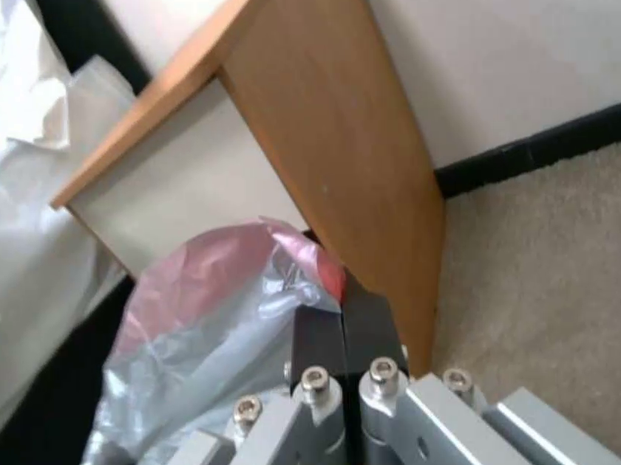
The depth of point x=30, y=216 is 0.558 m.
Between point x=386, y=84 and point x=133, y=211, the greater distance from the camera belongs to point x=386, y=84.
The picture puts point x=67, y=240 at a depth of 0.584 m.
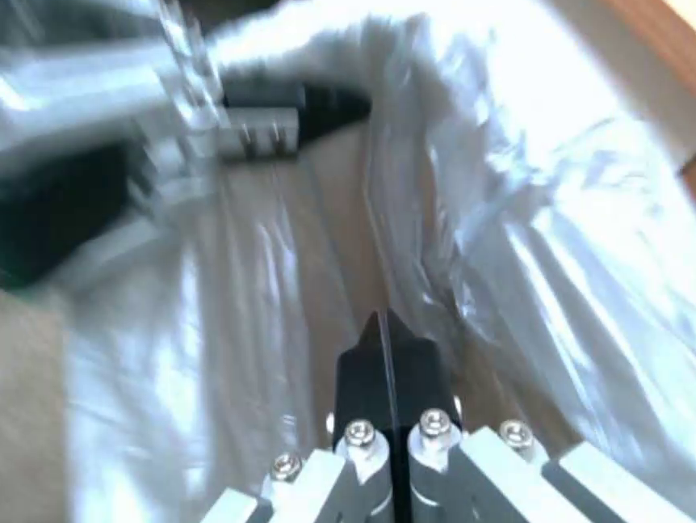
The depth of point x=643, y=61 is 0.166 m.
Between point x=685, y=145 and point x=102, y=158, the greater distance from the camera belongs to point x=685, y=145.
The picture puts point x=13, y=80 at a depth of 0.090 m.
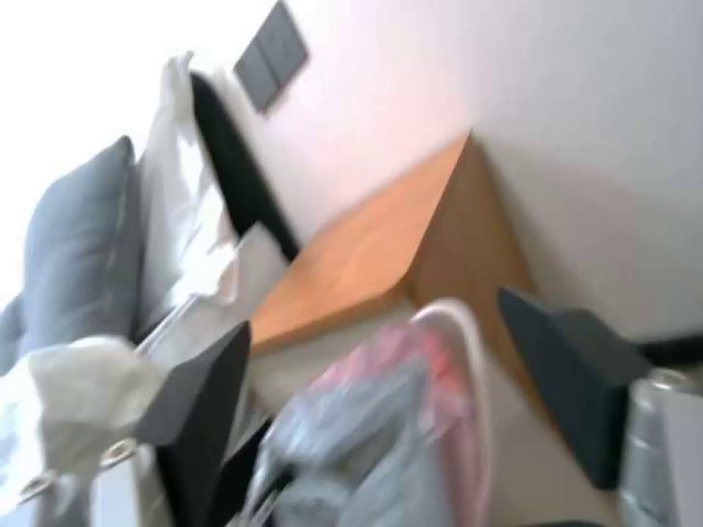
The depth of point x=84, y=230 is 0.661 m.
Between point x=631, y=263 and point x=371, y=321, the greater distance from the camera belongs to point x=631, y=263.
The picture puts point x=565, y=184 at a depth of 0.564 m.
